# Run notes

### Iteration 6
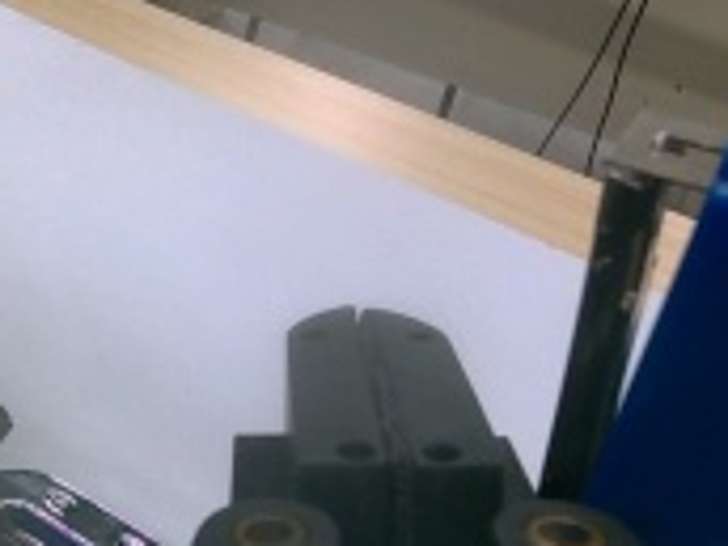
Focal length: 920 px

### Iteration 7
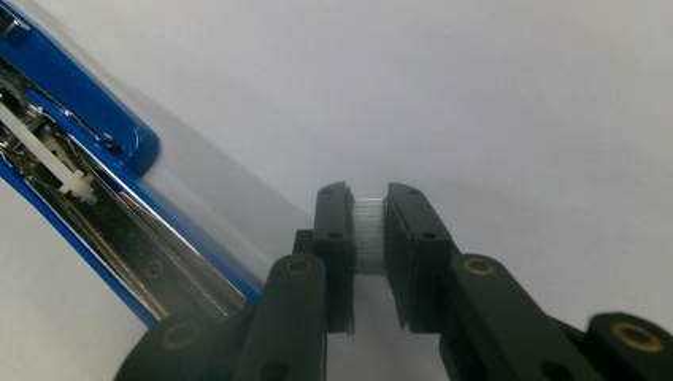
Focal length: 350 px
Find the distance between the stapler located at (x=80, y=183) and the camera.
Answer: 0.106 metres
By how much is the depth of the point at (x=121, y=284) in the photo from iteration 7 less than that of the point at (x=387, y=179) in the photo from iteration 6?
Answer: 0.227 metres
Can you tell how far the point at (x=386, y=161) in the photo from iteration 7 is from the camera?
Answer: 0.130 metres
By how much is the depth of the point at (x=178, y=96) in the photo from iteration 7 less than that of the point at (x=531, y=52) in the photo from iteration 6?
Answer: 1.215 metres
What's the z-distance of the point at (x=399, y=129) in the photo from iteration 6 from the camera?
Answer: 0.401 metres
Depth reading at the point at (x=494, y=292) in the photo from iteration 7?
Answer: 0.059 metres
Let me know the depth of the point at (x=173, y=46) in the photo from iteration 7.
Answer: 0.154 metres
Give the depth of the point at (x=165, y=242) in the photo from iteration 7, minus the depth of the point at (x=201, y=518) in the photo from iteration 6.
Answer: -0.095 metres
